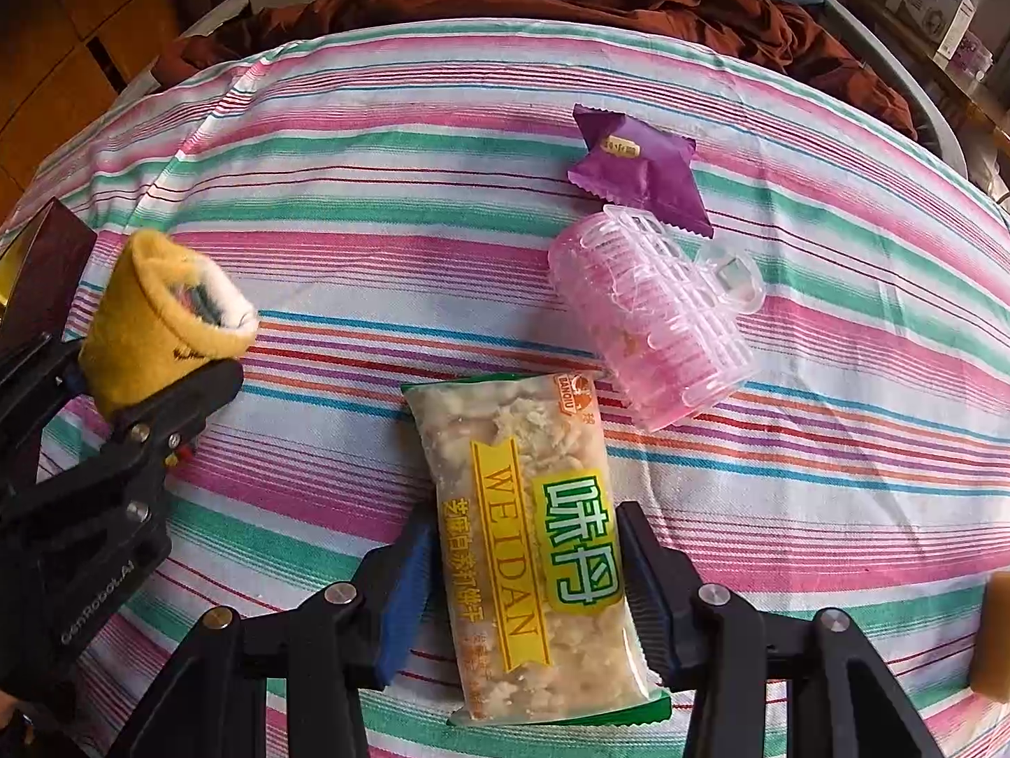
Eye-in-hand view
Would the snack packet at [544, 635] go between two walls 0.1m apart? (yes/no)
Yes.

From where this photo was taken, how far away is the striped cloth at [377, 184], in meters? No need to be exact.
Around 0.16m.

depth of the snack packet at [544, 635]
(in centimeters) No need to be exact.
Around 9cm.

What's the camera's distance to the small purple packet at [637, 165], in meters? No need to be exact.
Around 0.13m.

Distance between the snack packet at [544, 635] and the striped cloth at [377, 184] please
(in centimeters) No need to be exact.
Around 18cm.

